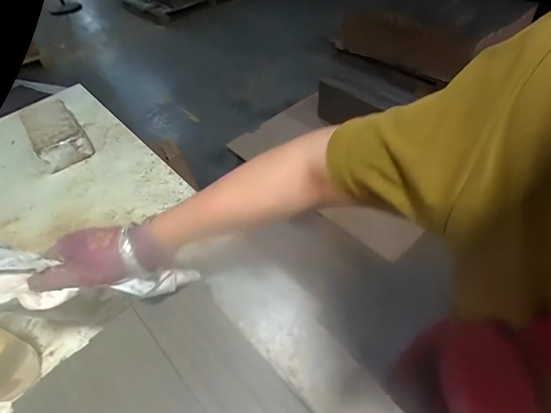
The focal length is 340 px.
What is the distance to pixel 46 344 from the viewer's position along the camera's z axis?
50.2cm

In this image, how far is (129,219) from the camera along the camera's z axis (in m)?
0.661

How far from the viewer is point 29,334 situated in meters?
0.515

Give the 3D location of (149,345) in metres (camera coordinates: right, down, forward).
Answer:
(-0.149, 0.165, 0.399)

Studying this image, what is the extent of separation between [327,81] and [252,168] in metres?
1.792

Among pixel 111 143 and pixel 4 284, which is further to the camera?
pixel 111 143

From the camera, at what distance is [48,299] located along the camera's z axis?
0.353m

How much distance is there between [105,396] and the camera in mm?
370

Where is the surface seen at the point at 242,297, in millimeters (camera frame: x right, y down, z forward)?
(-50, 135, 504)

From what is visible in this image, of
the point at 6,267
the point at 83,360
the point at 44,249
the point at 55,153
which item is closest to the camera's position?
the point at 6,267

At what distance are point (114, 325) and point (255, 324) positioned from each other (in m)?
0.182

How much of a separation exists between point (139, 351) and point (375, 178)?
1.093ft

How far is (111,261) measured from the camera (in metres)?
0.352

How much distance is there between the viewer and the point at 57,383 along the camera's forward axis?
0.379 meters

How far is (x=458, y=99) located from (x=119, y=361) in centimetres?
42.5

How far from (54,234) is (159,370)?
43.2cm

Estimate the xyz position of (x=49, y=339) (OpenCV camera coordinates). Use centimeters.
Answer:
(-33.9, 20.0, 50.6)

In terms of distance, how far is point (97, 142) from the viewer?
84.3cm

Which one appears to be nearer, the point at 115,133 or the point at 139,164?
the point at 139,164

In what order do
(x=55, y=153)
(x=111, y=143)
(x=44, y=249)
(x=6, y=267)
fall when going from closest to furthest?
(x=6, y=267), (x=44, y=249), (x=55, y=153), (x=111, y=143)

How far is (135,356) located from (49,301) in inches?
4.44

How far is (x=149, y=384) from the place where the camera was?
372 millimetres

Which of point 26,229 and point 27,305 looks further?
point 26,229
